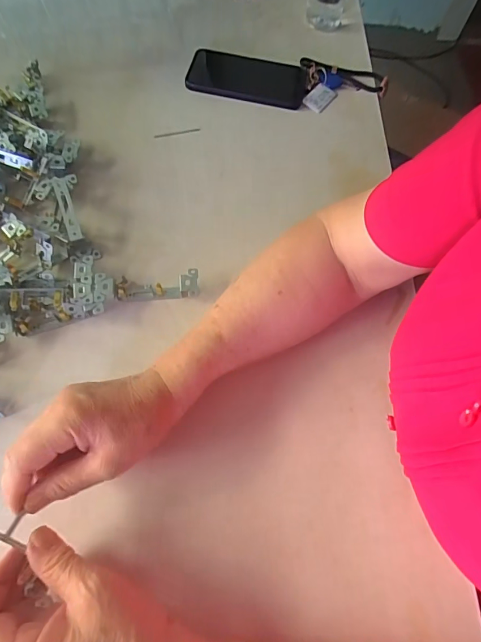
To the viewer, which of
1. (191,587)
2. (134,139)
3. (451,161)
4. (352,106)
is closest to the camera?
(451,161)

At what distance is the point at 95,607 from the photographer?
250 mm

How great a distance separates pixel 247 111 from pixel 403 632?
0.603 m

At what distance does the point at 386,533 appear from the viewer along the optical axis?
342 millimetres

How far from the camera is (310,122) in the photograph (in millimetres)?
538

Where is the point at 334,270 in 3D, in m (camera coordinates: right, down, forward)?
(0.089, -0.048, 0.368)

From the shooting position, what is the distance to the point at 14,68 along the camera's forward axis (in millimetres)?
511

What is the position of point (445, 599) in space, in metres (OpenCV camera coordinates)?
(0.171, 0.233, 0.322)

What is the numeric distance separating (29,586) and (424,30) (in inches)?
98.54

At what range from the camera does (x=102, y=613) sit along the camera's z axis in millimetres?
249

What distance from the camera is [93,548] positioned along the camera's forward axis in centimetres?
32.4

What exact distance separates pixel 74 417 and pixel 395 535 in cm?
29.1

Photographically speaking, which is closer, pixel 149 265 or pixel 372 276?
pixel 372 276

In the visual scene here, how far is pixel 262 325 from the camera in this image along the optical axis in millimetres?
349

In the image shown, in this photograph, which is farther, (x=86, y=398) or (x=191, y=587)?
(x=191, y=587)

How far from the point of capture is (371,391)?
1.278ft

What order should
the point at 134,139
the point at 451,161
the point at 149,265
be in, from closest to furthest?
the point at 451,161
the point at 149,265
the point at 134,139

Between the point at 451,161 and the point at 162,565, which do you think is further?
the point at 162,565

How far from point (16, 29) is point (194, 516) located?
601 mm

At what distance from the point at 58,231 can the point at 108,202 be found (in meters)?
0.075

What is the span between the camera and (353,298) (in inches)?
15.51

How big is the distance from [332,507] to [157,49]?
2.027 feet

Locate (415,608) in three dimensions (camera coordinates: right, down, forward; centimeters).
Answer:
(14.5, 23.9, 31.9)
